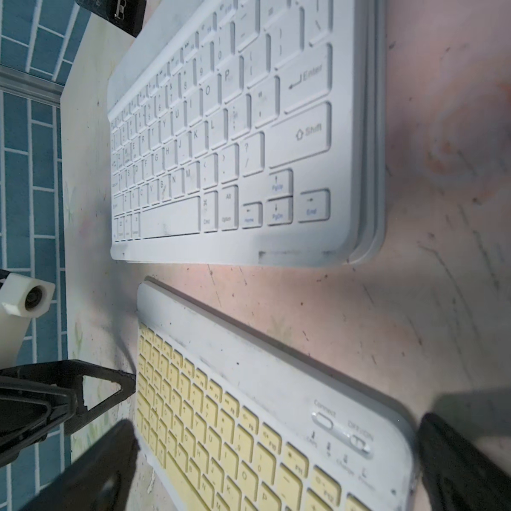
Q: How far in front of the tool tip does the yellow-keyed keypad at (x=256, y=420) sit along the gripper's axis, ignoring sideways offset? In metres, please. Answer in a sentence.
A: The yellow-keyed keypad at (x=256, y=420) lies ahead of the gripper tips, along the gripper axis, by 0.039 metres.
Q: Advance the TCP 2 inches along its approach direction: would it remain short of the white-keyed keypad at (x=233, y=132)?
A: Yes.
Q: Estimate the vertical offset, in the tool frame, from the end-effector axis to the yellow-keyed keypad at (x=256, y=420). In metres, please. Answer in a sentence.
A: The gripper's vertical error to the yellow-keyed keypad at (x=256, y=420), expressed in its own frame, is 0.049 metres down.
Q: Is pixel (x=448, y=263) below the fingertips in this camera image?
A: No.
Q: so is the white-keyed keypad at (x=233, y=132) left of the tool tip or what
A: Yes.
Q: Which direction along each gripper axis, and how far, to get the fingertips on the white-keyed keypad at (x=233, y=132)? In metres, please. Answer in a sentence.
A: Measured from the fingertips in the tool frame, the white-keyed keypad at (x=233, y=132) lies 0.017 metres left, 0.080 metres up and 0.077 metres forward.
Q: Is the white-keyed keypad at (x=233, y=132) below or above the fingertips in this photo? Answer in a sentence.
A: In the photo, the white-keyed keypad at (x=233, y=132) is above the fingertips.
